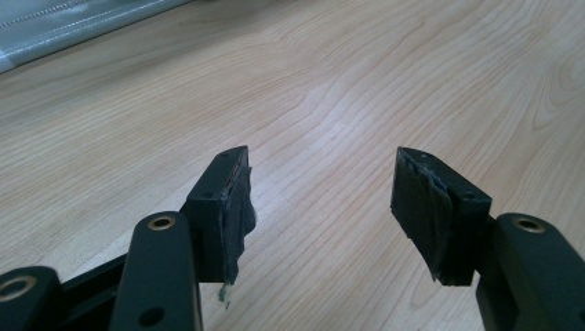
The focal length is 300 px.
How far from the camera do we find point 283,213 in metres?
0.159

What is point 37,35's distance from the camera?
169mm

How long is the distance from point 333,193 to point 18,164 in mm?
157

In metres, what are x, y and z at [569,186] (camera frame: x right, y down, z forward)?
(0.201, 0.015, 0.216)

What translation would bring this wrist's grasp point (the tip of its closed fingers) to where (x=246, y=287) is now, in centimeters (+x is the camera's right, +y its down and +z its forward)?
(-3.1, 5.5, 2.7)

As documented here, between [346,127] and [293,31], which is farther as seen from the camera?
[293,31]

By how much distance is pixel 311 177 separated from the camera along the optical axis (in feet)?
0.568

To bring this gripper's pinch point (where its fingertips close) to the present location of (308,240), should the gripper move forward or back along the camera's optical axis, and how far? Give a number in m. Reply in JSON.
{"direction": "forward", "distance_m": 0.044}

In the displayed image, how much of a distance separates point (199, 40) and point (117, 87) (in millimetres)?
62

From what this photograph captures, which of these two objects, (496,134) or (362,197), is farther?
(496,134)

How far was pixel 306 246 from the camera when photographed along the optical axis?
0.154 metres

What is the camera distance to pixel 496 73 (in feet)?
0.853

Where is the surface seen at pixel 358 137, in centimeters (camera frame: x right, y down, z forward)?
(4.2, -1.8, 19.4)

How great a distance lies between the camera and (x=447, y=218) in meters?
0.071

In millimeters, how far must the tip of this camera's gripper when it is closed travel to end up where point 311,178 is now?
61

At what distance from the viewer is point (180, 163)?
160 mm

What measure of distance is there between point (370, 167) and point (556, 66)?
0.817 ft

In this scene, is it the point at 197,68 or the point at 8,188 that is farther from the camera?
the point at 197,68

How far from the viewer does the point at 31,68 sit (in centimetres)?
16.6

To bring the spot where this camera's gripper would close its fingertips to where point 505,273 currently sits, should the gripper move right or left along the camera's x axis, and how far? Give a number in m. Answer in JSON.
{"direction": "right", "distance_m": 0.034}

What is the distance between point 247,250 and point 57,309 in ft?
0.313

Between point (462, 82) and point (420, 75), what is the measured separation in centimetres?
4.0

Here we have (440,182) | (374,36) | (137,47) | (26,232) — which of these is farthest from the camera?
(374,36)

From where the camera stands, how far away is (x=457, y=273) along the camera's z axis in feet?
0.247

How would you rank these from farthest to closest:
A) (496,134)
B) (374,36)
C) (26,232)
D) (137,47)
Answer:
(374,36) → (496,134) → (137,47) → (26,232)

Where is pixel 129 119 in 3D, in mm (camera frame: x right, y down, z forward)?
(-90, -26, 165)
